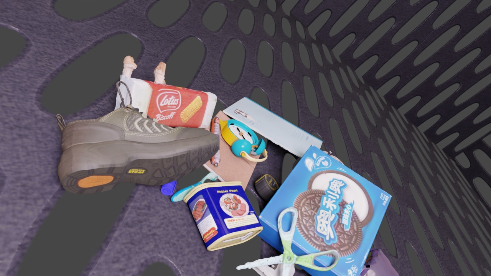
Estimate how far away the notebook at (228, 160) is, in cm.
76.9
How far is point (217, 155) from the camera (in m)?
0.717
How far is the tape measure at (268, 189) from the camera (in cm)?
74.2
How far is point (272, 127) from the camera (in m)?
0.907
